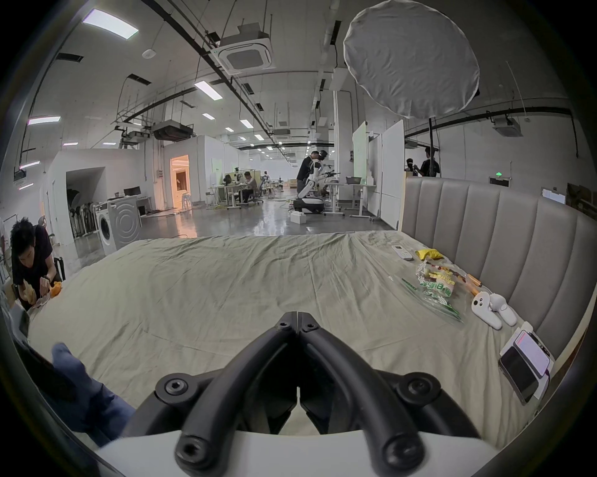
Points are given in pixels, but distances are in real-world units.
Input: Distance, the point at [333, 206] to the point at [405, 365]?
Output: 397.3 centimeters.
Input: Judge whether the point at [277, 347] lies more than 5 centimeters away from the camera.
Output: Yes.
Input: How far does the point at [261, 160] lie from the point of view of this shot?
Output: 701.9 centimeters.
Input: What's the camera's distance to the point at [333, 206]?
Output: 403.5 centimeters.
